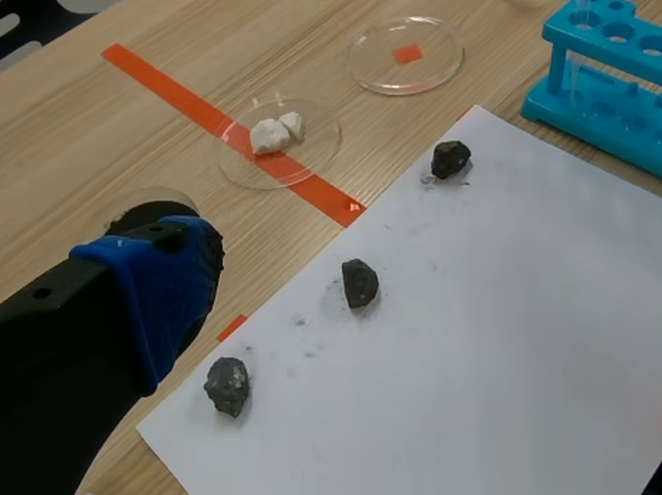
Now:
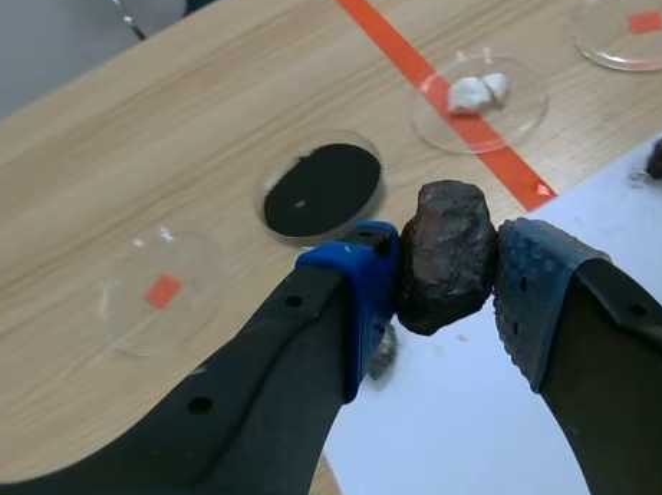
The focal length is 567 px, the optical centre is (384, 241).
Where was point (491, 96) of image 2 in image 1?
[290, 134]
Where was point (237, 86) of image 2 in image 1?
[25, 166]
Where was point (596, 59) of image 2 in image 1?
[374, 89]
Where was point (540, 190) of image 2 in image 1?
[351, 206]
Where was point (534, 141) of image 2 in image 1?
[337, 166]
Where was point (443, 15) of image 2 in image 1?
[229, 69]
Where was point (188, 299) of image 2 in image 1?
hidden
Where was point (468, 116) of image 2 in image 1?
[273, 155]
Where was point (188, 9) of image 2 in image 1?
out of view
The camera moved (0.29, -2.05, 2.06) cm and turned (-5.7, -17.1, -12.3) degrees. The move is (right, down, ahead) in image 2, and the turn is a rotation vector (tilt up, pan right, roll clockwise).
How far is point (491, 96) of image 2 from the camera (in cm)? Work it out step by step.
Match in image 1: (290, 134)
Lens distortion: small
Corrected for the turn = (290, 134) rotated by (5.7, 17.1, 12.3) degrees = (491, 74)
Parallax in y = 74 − 96 = -22 px
Pixels from centre = 74 − 241 = -167 px
Depth = (focal length × move down − pixels from centre × move ahead) / parallax = (567 × (-2.05) − (-167) × 2.06) / (-22) = (-1162.35 − (-344.02)) / (-22) = -818.33 / (-22) = 37.2 cm
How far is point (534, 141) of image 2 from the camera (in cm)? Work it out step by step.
Match in image 1: (337, 166)
Lens distortion: small
Corrected for the turn = (337, 166) rotated by (5.7, 17.1, 12.3) degrees = (532, 115)
Parallax in y = 115 − 141 = -26 px
Pixels from centre = 115 − 241 = -126 px
Depth = (focal length × move down − pixels from centre × move ahead) / parallax = (567 × (-2.05) − (-126) × 2.06) / (-26) = (-1162.35 − (-259.56)) / (-26) = -902.79 / (-26) = 34.7 cm
